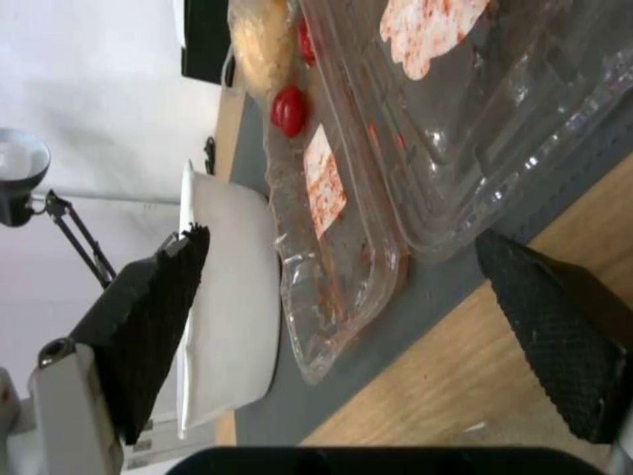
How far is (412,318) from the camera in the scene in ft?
0.54

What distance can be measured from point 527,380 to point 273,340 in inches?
9.51

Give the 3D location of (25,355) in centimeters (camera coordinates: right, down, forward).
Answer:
(-81.5, 24.6, 88.7)

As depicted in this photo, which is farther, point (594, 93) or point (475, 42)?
point (475, 42)

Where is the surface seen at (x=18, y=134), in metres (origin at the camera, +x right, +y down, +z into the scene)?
(-0.647, -0.167, 0.688)

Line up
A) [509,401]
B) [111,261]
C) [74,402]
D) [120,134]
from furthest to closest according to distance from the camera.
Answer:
[111,261], [120,134], [509,401], [74,402]

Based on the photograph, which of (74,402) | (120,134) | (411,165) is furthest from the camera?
(120,134)

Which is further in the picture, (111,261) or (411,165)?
(111,261)

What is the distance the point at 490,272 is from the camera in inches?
4.48

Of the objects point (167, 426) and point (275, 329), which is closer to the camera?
point (275, 329)

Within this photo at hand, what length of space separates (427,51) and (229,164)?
0.58m

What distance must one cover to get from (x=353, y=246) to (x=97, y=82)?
83.6 centimetres

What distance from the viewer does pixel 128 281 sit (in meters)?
0.09

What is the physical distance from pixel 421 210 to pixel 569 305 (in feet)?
0.27

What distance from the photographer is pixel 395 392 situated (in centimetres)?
17.6

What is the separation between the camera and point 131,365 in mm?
78

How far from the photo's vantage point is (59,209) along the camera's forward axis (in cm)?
73.1

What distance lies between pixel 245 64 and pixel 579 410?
30.0 centimetres

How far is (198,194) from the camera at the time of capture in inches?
12.38

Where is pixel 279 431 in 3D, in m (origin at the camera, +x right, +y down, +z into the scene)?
(-0.040, 0.148, 0.326)

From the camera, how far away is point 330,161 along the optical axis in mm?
222

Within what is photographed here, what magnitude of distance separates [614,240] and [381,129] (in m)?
0.10

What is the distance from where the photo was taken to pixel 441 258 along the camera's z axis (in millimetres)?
148
